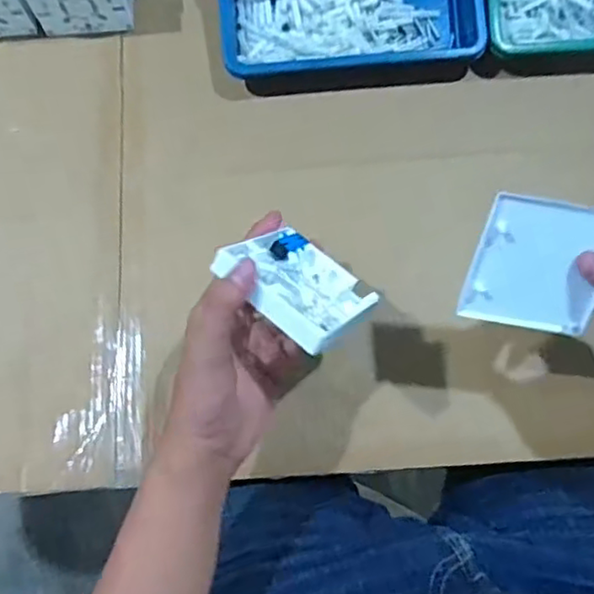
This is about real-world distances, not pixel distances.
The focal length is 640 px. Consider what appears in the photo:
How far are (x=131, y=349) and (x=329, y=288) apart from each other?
0.199m

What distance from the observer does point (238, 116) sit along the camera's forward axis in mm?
595

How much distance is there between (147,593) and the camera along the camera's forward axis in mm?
375

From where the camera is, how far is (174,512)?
1.279 feet

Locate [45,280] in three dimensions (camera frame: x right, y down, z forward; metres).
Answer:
(-0.216, -0.015, 0.545)

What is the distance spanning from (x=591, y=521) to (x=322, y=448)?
0.209 m

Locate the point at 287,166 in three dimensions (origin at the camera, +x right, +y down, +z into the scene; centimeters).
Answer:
(-0.9, -12.4, 60.1)

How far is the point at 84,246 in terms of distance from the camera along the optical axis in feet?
1.821

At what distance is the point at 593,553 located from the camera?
45.8cm

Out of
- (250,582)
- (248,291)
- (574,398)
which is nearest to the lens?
(248,291)

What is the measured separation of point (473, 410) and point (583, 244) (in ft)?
0.568

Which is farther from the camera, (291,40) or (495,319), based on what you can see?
(291,40)

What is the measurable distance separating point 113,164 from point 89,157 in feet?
0.072

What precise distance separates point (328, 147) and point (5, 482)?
400 millimetres

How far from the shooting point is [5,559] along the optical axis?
1186mm

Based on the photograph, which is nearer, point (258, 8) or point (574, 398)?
point (574, 398)

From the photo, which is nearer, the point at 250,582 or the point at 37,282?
the point at 250,582

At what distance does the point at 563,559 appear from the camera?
1.479 ft

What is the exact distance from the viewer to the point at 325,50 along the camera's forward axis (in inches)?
22.56

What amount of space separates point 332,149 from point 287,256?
0.687 ft

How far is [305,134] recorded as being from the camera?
601 millimetres

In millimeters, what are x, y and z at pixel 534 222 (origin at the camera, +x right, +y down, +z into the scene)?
(143, -45, 383)

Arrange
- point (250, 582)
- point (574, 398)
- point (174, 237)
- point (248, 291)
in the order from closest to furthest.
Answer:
1. point (248, 291)
2. point (250, 582)
3. point (574, 398)
4. point (174, 237)
